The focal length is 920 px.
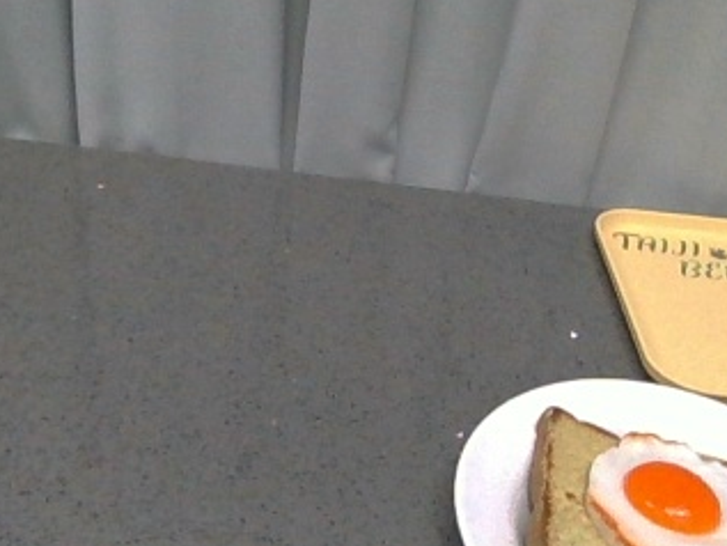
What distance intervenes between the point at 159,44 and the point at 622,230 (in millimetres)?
387

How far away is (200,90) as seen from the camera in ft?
2.36

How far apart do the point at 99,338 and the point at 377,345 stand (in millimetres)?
170

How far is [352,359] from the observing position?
1.814 feet

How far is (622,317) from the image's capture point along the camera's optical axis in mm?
635

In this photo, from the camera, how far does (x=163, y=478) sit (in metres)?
0.45

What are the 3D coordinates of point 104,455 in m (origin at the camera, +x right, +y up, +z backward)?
(-0.132, -0.093, -0.455)

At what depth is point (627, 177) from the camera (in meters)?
0.74

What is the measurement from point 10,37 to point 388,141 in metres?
0.31

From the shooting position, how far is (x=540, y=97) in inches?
27.72

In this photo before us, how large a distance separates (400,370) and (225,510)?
15.6 centimetres

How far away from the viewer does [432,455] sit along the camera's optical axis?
489 millimetres

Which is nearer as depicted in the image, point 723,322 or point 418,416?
point 418,416

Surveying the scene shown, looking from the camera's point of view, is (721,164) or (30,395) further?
(721,164)

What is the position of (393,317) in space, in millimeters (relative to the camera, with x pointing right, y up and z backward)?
(18, -29, -599)

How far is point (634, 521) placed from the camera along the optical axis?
0.39m

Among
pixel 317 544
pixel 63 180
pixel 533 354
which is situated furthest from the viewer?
pixel 63 180

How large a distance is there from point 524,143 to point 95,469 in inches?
16.79

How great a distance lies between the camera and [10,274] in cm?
58.7

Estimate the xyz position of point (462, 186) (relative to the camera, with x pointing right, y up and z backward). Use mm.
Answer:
(79, 69, -758)

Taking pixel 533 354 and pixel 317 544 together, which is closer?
pixel 317 544

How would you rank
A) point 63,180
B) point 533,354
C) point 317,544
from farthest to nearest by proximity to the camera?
1. point 63,180
2. point 533,354
3. point 317,544

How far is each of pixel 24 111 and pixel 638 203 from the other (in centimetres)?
50.8
